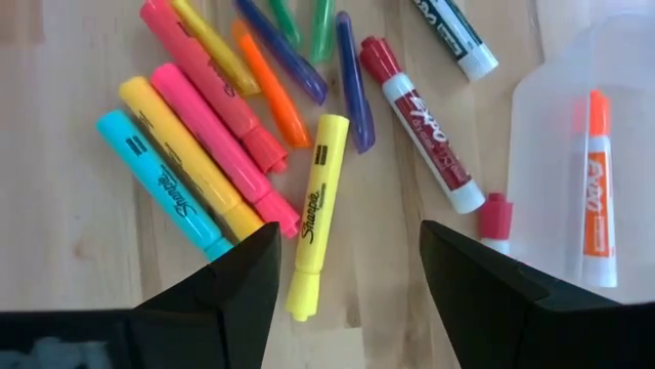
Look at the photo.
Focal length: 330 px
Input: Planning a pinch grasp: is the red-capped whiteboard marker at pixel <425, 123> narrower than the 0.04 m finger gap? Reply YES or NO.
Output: YES
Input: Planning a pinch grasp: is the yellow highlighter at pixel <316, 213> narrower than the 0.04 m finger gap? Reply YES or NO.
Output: YES
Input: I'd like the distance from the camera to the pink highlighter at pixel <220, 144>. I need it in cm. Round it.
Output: 19
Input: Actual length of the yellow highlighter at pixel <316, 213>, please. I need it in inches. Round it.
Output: 5
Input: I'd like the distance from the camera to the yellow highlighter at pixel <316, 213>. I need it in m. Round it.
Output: 0.19
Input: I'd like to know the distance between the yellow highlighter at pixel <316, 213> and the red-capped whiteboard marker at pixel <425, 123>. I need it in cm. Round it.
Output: 8
